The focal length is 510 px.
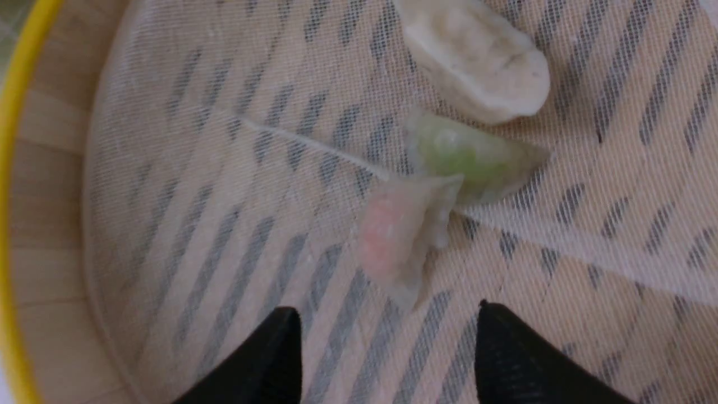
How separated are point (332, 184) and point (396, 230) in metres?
0.030

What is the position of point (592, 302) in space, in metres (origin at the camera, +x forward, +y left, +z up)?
(0.166, -0.072, -0.030)

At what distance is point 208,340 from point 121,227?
5.2 centimetres

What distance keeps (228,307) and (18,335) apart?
0.212 feet

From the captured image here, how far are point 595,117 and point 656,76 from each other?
2.4cm

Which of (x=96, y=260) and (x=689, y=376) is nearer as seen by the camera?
(x=689, y=376)

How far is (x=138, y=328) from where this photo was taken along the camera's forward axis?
183 mm

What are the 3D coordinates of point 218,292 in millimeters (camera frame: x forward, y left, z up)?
(191, 57, -30)

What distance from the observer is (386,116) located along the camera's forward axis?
19.1 cm

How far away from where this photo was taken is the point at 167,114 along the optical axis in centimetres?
20.0

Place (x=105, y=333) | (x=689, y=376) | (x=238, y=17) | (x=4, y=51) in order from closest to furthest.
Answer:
(x=689, y=376)
(x=105, y=333)
(x=238, y=17)
(x=4, y=51)

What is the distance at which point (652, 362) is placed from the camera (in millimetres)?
158

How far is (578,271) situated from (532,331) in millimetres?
79

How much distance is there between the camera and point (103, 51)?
18.4 cm

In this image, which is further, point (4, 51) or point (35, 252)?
point (4, 51)

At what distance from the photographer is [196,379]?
0.190 m

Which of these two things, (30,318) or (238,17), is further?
(238,17)

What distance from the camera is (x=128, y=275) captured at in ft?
0.609

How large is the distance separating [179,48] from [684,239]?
0.191 metres

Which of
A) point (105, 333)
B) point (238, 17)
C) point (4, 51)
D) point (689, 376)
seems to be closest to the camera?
point (689, 376)

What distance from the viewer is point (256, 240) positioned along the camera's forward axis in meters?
0.192

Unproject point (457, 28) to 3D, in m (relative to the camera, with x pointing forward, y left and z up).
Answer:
(0.173, -0.030, 0.062)

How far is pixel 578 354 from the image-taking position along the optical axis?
0.164 meters
